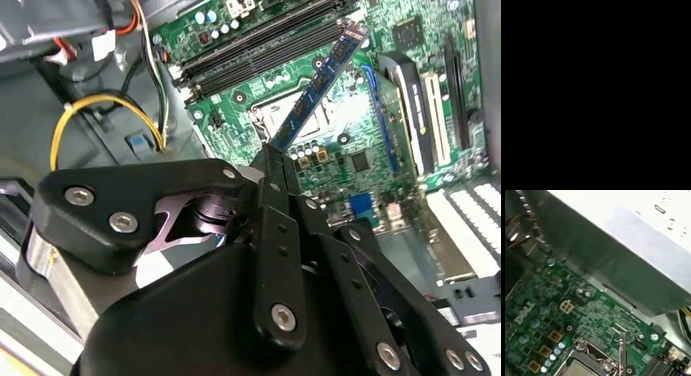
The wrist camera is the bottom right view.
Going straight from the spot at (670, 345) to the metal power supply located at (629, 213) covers 17.0 cm.
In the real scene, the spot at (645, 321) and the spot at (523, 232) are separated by 15.0 cm, point to point.
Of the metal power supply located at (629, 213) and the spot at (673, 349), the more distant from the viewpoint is the spot at (673, 349).
